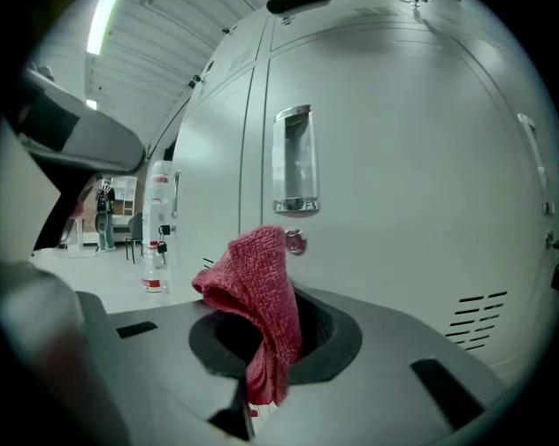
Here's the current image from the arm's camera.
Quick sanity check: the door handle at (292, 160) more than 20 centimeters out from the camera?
No.
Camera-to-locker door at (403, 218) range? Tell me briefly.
6.9 centimeters or so.
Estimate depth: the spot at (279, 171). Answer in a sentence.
It's about 11.9 centimeters away.
